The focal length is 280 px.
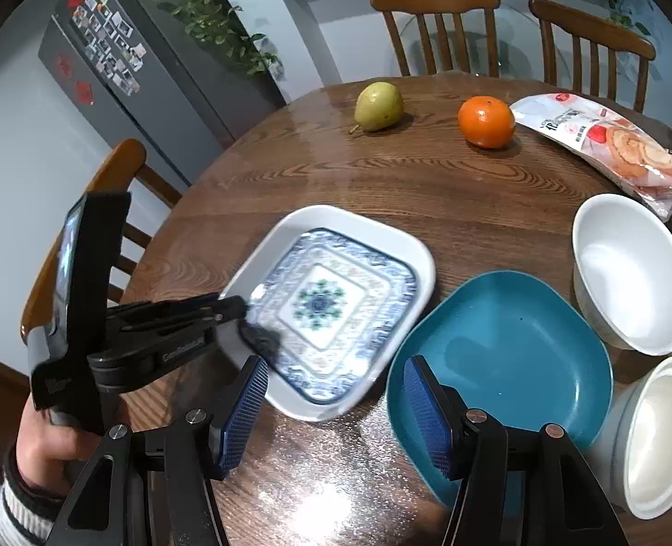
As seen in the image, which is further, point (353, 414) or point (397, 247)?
point (397, 247)

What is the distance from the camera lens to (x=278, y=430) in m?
0.175

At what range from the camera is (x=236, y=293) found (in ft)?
0.752

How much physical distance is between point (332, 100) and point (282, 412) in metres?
0.449

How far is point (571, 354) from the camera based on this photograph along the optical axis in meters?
0.124

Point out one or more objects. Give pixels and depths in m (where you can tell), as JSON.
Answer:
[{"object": "teal plate", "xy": [505, 364], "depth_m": 0.145}, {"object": "round wooden table", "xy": [432, 189], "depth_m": 0.241}, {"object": "pear", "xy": [379, 106], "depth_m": 0.278}, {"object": "deep white bowl", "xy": [634, 272]}]

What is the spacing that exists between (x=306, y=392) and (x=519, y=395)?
138mm

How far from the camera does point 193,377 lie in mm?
222

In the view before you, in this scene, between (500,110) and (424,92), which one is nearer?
(500,110)

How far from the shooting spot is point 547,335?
139mm

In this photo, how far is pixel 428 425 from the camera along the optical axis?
0.084 m

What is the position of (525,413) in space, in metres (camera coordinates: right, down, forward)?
(0.113, 0.082, 0.125)

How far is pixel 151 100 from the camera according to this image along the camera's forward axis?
2.617ft

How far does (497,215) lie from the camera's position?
0.669 ft

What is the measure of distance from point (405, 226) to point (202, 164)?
3.969 ft

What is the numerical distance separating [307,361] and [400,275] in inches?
3.53

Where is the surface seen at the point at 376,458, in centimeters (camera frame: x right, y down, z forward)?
(2.5, 11.3, 14.6)

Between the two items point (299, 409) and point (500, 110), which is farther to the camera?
point (500, 110)
